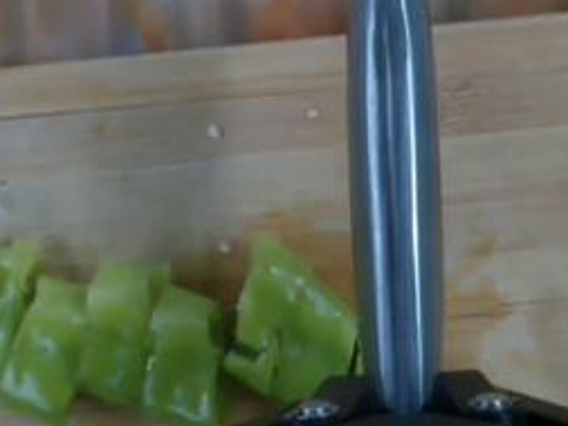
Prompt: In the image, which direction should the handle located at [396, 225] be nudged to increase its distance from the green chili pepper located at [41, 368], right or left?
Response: Right

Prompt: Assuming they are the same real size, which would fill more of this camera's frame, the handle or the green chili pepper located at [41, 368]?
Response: The handle

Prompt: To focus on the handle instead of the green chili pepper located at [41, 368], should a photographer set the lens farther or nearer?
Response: Nearer

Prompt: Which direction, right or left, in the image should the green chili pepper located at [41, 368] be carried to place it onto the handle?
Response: Right

